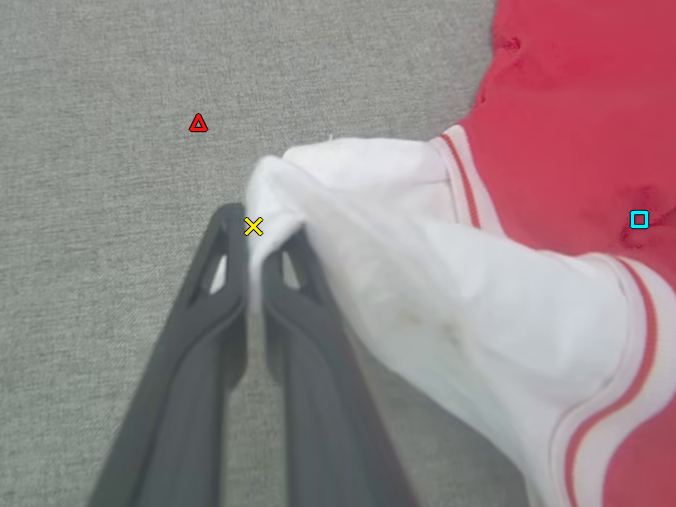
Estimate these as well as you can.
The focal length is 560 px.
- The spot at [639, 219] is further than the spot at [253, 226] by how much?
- 4in
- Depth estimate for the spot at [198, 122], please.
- 8in
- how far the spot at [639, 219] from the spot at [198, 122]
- 6in
